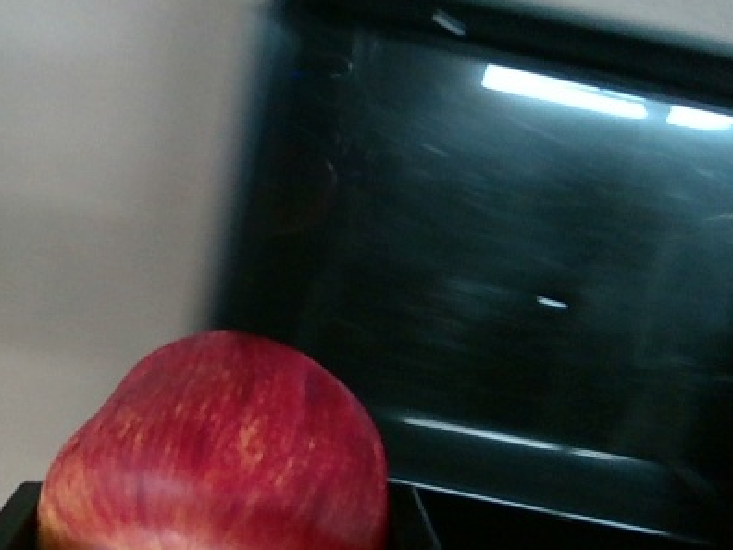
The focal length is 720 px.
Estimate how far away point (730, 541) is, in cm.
37.7
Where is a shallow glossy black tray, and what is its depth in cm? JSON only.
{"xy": [550, 276], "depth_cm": 34.2}
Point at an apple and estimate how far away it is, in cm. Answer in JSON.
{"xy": [213, 526], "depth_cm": 12.1}
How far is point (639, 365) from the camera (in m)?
0.352
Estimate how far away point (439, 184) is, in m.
0.333
